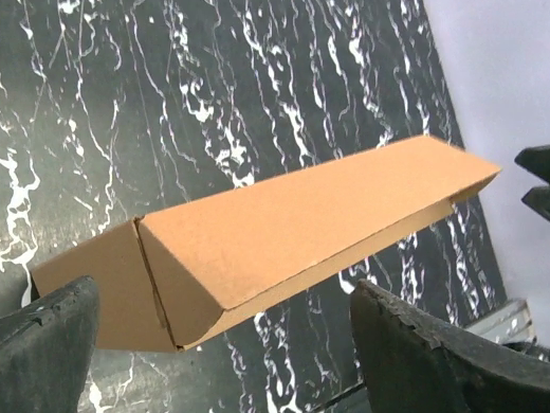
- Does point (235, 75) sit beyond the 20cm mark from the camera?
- Yes.
